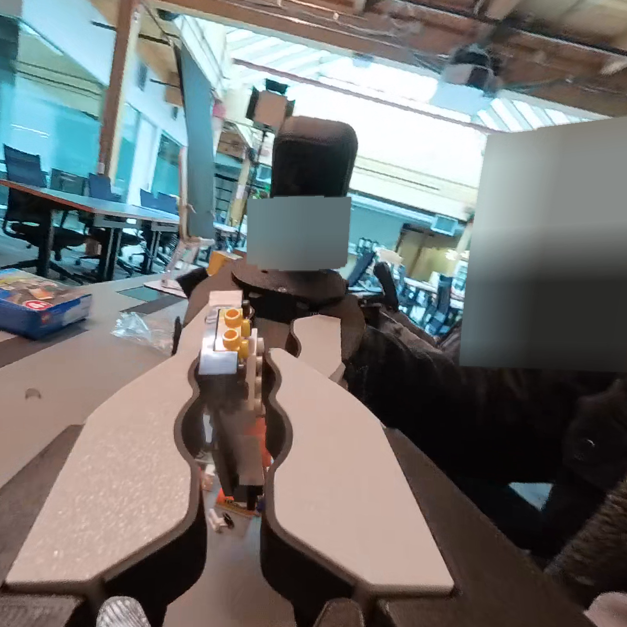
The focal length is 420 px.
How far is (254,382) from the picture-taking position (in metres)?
0.116

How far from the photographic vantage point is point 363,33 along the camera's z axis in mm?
5154

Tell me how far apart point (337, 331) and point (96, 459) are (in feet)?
0.575

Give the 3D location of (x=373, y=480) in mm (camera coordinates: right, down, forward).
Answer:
(11, 32, 80)

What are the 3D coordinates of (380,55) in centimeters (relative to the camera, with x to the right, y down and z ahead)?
(62.8, -263.3, 520.6)

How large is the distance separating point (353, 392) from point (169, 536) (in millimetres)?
311

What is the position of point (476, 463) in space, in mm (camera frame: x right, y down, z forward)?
(165, 159, 454)

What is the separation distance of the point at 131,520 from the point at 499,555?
60 mm

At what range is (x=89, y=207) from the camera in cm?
289.8

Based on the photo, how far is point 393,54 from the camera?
5.198 metres

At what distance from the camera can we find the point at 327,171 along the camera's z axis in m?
0.252

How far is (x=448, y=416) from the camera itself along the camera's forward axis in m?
0.428

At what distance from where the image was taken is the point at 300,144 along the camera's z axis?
0.803 feet

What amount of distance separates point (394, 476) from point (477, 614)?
0.027m

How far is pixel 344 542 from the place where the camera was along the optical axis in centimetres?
6.6

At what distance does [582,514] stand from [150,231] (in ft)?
16.323

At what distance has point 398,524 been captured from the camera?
7.1 cm
